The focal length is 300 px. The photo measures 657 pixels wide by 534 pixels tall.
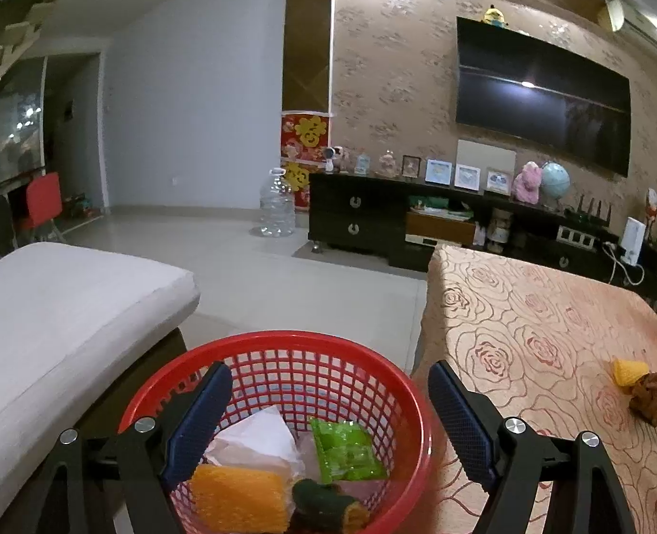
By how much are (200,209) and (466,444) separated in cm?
258.2

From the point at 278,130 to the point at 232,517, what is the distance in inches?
81.83

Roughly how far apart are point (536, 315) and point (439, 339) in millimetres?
195

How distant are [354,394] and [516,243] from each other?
1430mm

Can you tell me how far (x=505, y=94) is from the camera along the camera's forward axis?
123.3 cm

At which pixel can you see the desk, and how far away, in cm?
[544, 316], 39.8 cm

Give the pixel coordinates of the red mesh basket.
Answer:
[405, 402]

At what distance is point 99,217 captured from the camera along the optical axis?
8.845 ft

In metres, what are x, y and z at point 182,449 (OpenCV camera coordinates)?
(-0.040, 0.049, 0.063)

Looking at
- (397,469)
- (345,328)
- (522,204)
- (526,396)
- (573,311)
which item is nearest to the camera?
(397,469)

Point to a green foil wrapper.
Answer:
(348, 452)

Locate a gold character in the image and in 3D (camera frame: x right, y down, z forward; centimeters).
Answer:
[306,137], at (-14.6, -85.7, 181.6)

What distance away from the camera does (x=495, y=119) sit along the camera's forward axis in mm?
1316

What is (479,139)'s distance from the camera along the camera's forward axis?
148.9 cm

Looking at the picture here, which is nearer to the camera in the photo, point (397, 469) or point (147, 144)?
point (397, 469)

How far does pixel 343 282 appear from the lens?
4.424 feet

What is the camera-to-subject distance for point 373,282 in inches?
53.37

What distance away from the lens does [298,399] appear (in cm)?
26.7

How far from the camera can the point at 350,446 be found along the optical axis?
0.20m

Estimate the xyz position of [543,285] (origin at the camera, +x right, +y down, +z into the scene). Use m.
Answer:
(0.452, 0.030, 0.503)

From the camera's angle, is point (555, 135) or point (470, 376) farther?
point (555, 135)
